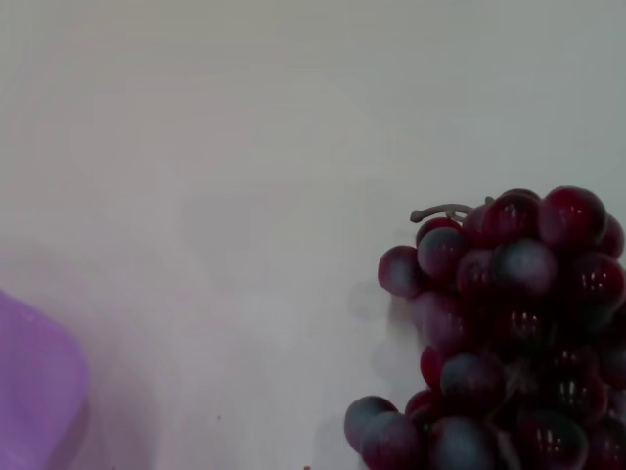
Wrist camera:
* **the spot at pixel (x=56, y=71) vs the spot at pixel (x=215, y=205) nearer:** The spot at pixel (x=215, y=205)
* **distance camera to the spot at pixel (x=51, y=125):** 358 mm
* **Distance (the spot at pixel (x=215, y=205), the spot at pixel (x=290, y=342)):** 90 mm
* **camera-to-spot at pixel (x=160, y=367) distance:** 245 mm
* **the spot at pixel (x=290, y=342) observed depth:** 242 mm
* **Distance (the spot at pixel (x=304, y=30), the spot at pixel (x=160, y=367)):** 230 mm
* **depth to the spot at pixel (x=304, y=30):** 373 mm
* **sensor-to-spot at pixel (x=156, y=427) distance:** 229 mm
